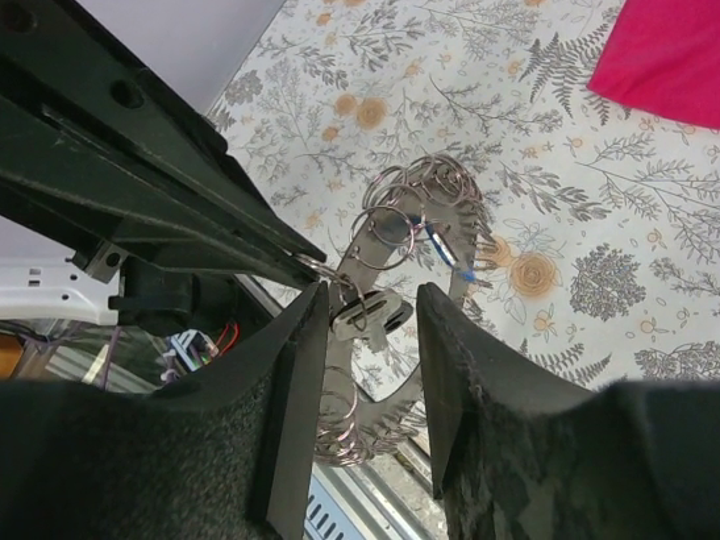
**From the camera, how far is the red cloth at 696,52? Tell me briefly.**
Roughly 16.6 in from the viewpoint.

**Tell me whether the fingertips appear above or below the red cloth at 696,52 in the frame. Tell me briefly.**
The fingertips appear below the red cloth at 696,52 in the frame.

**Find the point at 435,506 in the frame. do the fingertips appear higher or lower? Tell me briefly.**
The fingertips are higher in the frame.

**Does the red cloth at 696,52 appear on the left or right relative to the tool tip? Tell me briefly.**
For the red cloth at 696,52, it's right.

